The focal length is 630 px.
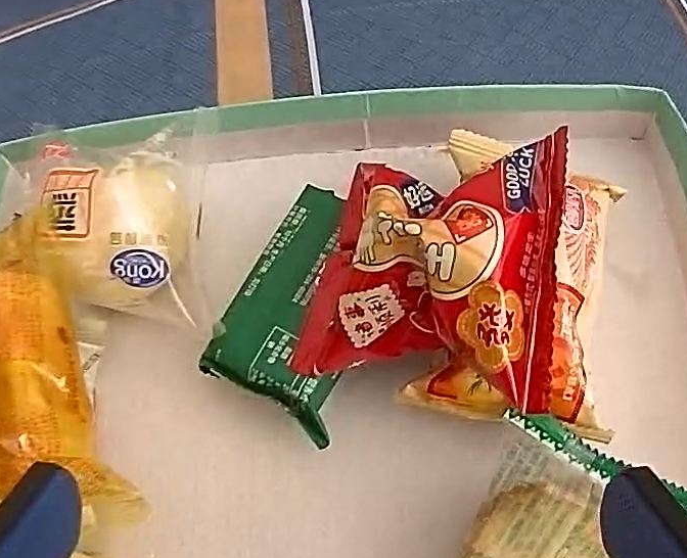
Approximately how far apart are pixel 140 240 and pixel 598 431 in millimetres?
156

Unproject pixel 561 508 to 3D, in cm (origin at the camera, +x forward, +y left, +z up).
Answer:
(16.0, -6.1, -6.4)

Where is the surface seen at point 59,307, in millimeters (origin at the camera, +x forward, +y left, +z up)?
(187, 91, -9)

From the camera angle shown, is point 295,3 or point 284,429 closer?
point 284,429

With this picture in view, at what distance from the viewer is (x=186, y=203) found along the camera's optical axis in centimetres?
20.7

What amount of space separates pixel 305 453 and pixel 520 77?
18.5cm

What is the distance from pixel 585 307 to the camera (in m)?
0.183

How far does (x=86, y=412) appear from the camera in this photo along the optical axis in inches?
7.21

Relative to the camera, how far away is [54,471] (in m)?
0.094

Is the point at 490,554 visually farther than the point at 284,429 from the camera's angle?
No

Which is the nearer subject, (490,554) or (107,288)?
(490,554)

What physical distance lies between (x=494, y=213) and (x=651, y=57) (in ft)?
0.587

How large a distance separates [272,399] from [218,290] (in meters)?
0.059

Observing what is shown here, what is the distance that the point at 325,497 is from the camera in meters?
0.199

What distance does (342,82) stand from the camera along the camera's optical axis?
27.3 centimetres

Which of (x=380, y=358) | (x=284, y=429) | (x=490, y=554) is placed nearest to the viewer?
(x=490, y=554)

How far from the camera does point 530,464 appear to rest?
0.168 meters

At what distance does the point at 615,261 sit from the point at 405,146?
0.096m

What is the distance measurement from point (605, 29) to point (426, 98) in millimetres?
118

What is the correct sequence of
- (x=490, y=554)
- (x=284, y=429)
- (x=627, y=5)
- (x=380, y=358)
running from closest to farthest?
(x=490, y=554) → (x=380, y=358) → (x=284, y=429) → (x=627, y=5)

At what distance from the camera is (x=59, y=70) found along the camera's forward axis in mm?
302

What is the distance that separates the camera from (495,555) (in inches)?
6.34

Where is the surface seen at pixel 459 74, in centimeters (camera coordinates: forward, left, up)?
(26.8, -5.2, 9.2)
